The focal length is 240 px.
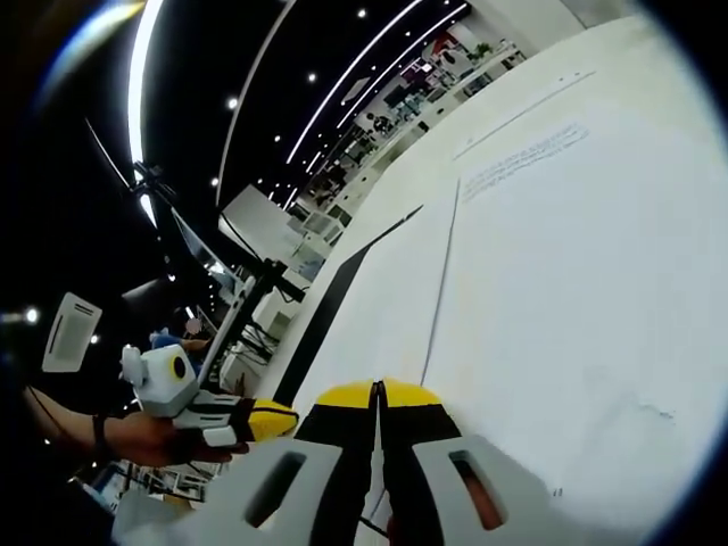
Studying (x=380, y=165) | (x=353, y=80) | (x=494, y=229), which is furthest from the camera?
(x=353, y=80)

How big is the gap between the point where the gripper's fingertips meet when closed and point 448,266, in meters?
0.092

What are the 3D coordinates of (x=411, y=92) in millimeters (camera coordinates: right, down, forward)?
(865, -4169, 4180)

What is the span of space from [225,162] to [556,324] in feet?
14.135

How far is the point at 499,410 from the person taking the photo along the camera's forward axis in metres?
0.070

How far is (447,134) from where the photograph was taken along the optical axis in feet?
1.629

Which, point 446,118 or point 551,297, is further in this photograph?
point 446,118

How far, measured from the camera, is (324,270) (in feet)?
1.925

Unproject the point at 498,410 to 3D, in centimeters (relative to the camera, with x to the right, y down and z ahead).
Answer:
(4.7, 4.9, 7.0)

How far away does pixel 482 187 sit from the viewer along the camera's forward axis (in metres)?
0.187

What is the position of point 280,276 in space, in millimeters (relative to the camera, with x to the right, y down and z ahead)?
(-253, -3, 625)

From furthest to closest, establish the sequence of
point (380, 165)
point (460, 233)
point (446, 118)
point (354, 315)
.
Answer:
point (380, 165), point (446, 118), point (354, 315), point (460, 233)

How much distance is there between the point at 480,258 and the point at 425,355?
6.6 cm

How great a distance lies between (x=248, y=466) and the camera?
4.2 cm

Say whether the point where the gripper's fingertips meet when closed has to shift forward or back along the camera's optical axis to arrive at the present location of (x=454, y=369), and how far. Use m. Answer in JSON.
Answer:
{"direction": "back", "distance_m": 0.023}

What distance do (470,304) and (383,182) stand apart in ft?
2.367

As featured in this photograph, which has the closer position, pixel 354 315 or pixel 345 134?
pixel 354 315

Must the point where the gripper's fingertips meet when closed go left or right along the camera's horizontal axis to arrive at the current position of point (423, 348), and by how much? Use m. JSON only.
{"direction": "right", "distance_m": 0.025}

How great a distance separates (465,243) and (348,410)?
5.21 inches

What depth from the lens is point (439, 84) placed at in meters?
2.933

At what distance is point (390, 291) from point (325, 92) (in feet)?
18.047

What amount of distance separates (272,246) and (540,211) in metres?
4.523

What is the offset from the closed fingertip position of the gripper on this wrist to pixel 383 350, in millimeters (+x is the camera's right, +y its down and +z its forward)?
(4, -11, 37)

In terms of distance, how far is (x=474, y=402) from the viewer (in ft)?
0.267

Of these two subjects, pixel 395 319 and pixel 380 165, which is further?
pixel 380 165

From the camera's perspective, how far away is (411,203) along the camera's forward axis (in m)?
0.359

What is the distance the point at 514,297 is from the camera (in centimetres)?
9.8
